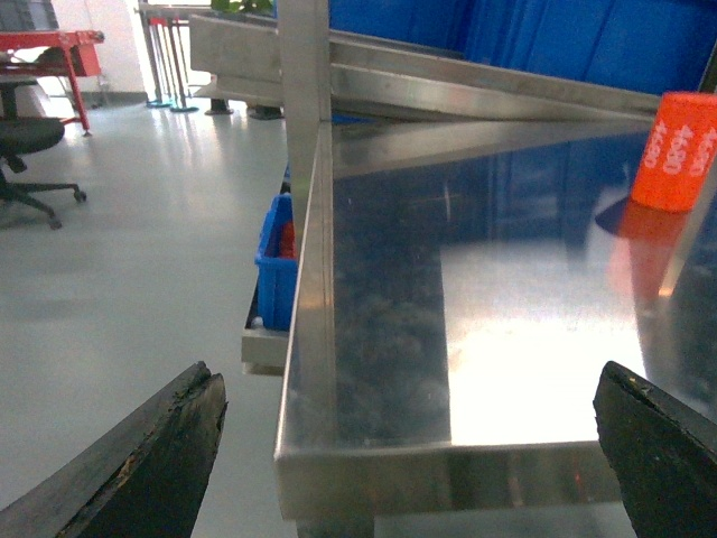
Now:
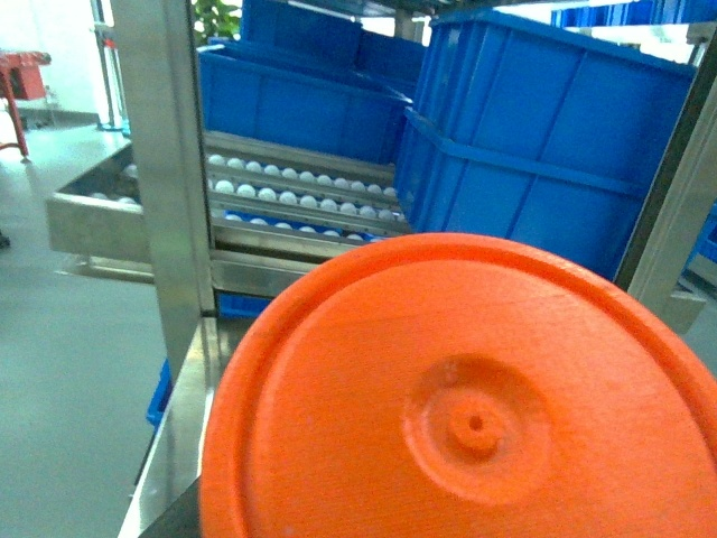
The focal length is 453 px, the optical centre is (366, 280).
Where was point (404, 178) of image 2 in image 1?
[480, 40]
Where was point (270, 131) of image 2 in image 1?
[343, 22]
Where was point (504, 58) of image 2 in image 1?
out of view
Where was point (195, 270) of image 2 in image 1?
[318, 73]
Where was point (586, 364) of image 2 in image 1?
out of view
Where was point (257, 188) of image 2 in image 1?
hidden
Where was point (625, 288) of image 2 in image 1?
[713, 91]
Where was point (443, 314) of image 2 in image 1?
out of view
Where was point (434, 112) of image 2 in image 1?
out of view
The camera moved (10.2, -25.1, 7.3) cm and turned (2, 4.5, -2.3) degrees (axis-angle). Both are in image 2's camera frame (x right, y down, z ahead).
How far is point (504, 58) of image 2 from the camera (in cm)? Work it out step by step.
Match in image 1: out of view, so can't triangulate
Estimated depth ≈ 57.2 cm
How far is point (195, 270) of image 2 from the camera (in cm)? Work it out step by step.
Match in image 1: (318, 73)
Lens distortion: small
With the camera's turn undone = (318, 73) rotated by (-2, -4.5, 2.3) degrees = (291, 87)
Parallax in y = 87 - 270 = -183 px
Pixels from centre = 87 - 280 = -193 px
Depth = (focal length × move down - pixels from centre × move ahead) / parallax = (453 × (-25.1) - (-193) × 7.3) / (-183) = (-11370.3 - (-1408.9)) / (-183) = -9961.4 / (-183) = 54.4 cm
